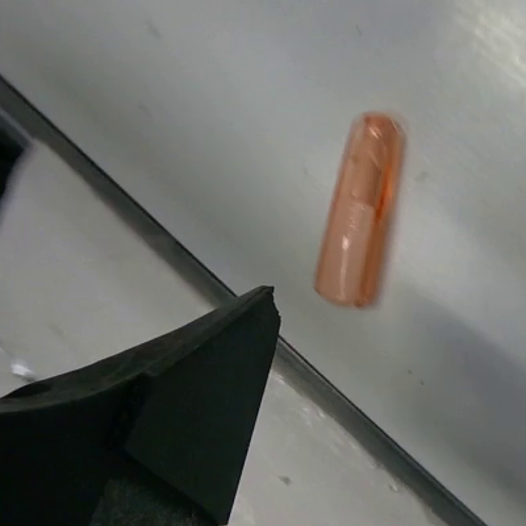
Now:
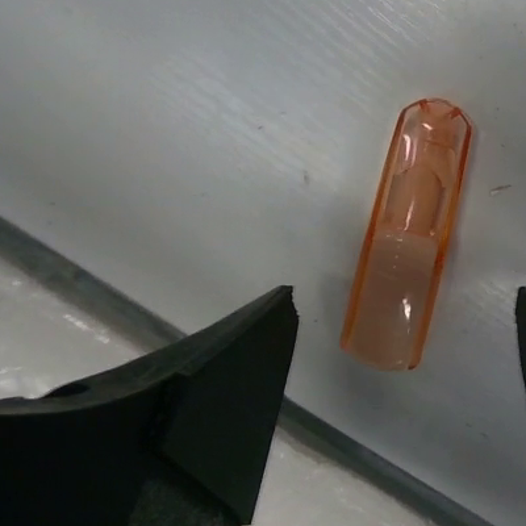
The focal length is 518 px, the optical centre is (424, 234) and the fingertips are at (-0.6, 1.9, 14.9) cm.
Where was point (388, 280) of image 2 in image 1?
[342, 235]
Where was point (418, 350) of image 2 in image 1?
[363, 291]
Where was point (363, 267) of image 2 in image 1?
[330, 227]
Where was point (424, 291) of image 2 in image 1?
[365, 245]
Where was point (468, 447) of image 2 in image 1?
[406, 390]
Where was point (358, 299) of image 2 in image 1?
[325, 250]
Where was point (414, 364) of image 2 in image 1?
[361, 303]
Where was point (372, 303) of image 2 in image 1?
[332, 252]
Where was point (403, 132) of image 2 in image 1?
[355, 133]
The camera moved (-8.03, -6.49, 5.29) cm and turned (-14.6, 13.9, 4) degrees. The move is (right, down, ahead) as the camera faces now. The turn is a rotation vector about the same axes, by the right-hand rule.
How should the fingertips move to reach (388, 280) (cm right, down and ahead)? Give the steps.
Same point in image 1: (342, 235)
Lens distortion: small
Without the rotation = (342, 235) rotated by (14.6, -13.9, -4) degrees = (195, 106)
Disparity in x = 195 - 388 = -193 px
Pixels from centre = 195 - 424 = -229 px
Depth = (focal length · move right - pixels from centre · move ahead) / disparity = (518 · (-8.03) - (-229) · 5.29) / (-193) = (-4159.54 - (-1211.41)) / (-193) = -2948.13 / (-193) = 15.3 cm
Right of the camera = (x - centre x) · depth / focal length = (388 - 424) · 15.3 / 518 = -1.1 cm
Down from the camera = (y - centre y) · depth / focal length = (280 - 234) · 15.3 / 518 = 1.4 cm
Offset = (right, down, depth) - fingertips = (-1.1, 1.4, 15.3) - (-0.6, 1.9, 14.9) = (-0.5, -0.5, 0.4) cm
If I closed now, would that point be between the fingertips? maybe
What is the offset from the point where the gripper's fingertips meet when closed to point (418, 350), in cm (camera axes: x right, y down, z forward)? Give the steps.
Same point in image 1: (363, 291)
Lens distortion: small
Without the rotation = (363, 291) rotated by (14.6, -13.9, -4) degrees = (228, 166)
Disparity in x = 228 - 418 = -190 px
Pixels from centre = 228 - 424 = -196 px
Depth = (focal length · move right - pixels from centre · move ahead) / disparity = (518 · (-8.03) - (-196) · 5.29) / (-190) = (-4159.54 - (-1036.84)) / (-190) = -3122.7 / (-190) = 16.4 cm
Right of the camera = (x - centre x) · depth / focal length = (418 - 424) · 16.4 / 518 = -0.2 cm
Down from the camera = (y - centre y) · depth / focal length = (350 - 234) · 16.4 / 518 = 3.7 cm
Offset = (right, down, depth) - fingertips = (-0.2, 3.7, 16.4) - (-0.6, 1.9, 14.9) = (0.4, 1.8, 1.5) cm
If I closed now, would that point be between the fingertips? no
